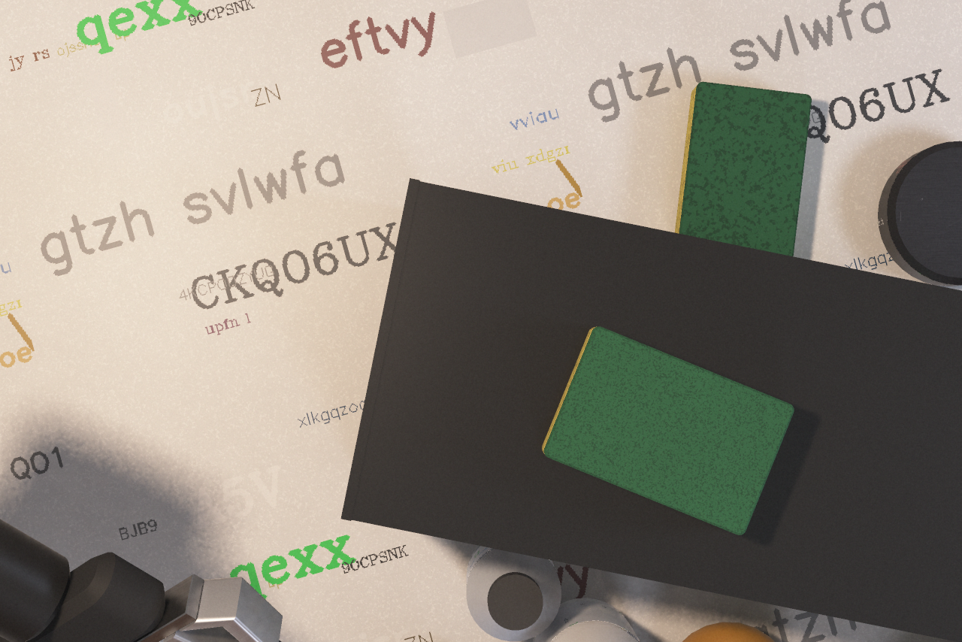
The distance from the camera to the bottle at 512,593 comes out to 106 cm.
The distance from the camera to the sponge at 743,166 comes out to 116 cm.
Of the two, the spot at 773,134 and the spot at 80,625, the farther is the spot at 773,134.
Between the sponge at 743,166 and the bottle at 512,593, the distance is 29 cm.
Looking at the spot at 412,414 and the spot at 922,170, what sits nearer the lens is the spot at 412,414.
